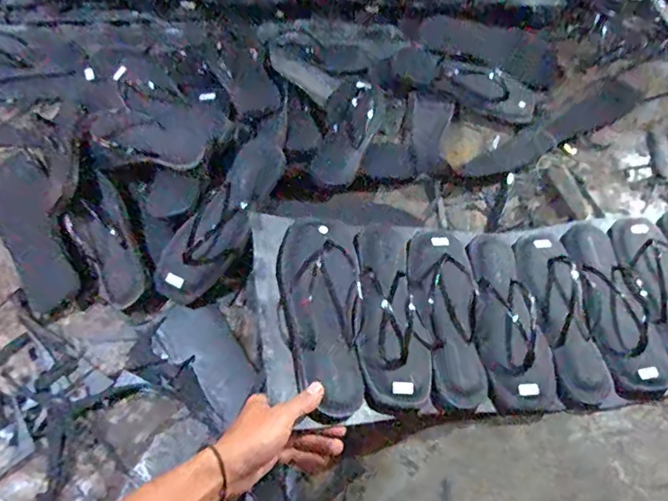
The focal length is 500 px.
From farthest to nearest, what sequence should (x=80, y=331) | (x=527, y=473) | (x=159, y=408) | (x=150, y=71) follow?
1. (x=150, y=71)
2. (x=80, y=331)
3. (x=159, y=408)
4. (x=527, y=473)

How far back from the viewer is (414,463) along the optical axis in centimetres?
57.2

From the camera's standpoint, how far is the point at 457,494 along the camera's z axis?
55.9 centimetres

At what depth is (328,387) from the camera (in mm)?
552

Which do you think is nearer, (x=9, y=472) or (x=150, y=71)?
(x=9, y=472)

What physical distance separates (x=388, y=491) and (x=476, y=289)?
27.5 centimetres

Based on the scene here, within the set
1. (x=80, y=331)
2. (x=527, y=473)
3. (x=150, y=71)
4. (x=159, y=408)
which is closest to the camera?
(x=527, y=473)

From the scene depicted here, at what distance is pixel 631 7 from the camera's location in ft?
3.409

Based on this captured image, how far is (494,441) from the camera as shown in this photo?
57.8 centimetres

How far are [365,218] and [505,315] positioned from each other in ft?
0.763

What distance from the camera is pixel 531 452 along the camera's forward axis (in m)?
0.572

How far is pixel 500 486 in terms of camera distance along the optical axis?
1.842 feet

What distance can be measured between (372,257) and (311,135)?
236mm

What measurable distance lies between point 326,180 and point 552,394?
0.421 m

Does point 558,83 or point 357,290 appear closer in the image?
point 357,290

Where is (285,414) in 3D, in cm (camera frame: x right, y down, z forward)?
(-4.5, 15.6, 48.4)

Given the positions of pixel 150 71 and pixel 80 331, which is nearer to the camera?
pixel 80 331

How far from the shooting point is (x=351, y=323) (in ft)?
1.969

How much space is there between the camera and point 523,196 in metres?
0.793

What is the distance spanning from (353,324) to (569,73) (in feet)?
2.236

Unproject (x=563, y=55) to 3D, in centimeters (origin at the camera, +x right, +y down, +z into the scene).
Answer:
(44.2, -37.7, 93.8)

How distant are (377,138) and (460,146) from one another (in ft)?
0.473

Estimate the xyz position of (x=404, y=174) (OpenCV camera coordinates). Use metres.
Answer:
(0.113, -0.122, 0.797)
